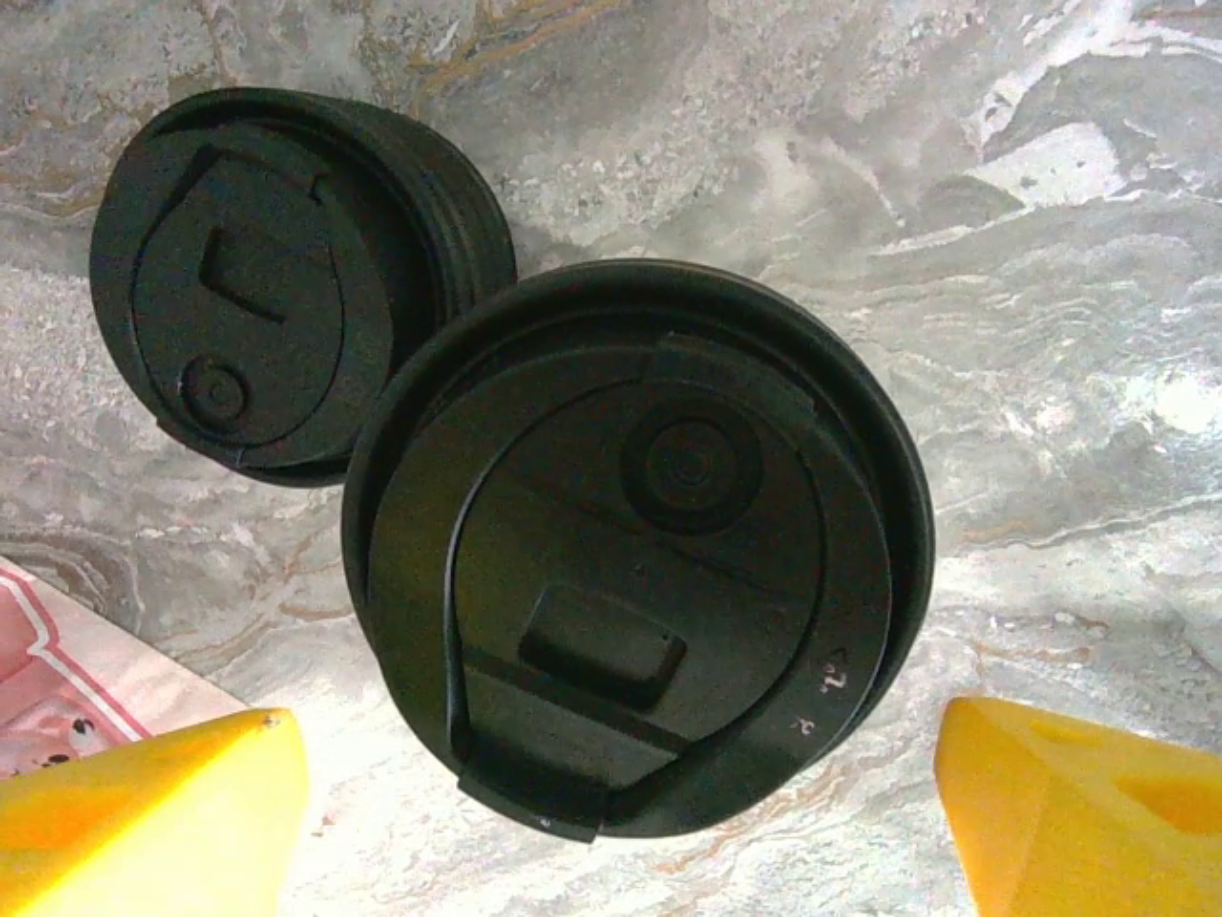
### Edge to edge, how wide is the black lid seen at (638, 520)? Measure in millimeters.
82

